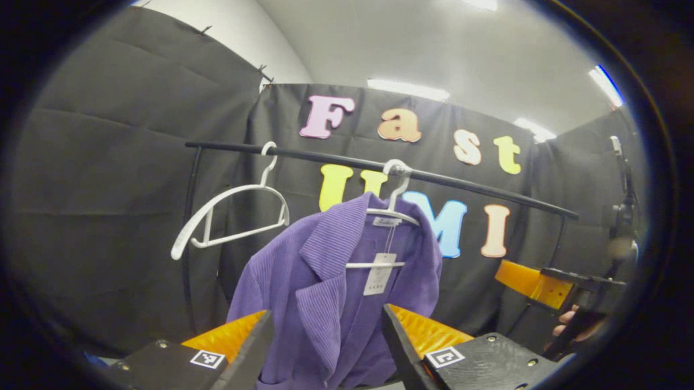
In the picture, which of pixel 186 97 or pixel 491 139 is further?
pixel 491 139

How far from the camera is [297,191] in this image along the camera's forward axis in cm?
112.2

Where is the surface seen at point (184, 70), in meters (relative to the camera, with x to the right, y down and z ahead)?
(-0.795, -0.751, 0.669)

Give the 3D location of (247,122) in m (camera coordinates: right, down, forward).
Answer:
(-0.627, -0.542, 1.209)

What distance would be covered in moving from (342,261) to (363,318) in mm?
189

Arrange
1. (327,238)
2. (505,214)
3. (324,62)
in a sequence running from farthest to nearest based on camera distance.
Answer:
(324,62) → (505,214) → (327,238)

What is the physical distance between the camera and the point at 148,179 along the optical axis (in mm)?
610

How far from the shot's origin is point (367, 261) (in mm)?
340

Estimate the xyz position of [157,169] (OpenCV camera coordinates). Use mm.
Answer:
(-814, -140, 653)

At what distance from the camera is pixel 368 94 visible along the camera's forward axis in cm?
121.9

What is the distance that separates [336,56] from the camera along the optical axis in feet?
6.764

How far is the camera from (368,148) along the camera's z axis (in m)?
1.174

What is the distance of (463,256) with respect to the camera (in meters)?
0.949

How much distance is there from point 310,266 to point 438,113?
1.320 metres

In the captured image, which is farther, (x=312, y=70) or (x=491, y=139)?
(x=312, y=70)

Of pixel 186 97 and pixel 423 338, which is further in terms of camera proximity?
pixel 186 97

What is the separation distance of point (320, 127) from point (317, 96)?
0.265 m

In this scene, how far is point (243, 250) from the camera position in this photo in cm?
104.8

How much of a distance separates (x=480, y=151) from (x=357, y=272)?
48.50 inches

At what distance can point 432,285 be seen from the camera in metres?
0.345

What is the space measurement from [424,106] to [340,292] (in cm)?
132.5

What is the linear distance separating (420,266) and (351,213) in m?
0.188

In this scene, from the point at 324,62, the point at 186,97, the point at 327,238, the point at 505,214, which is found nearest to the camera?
the point at 327,238
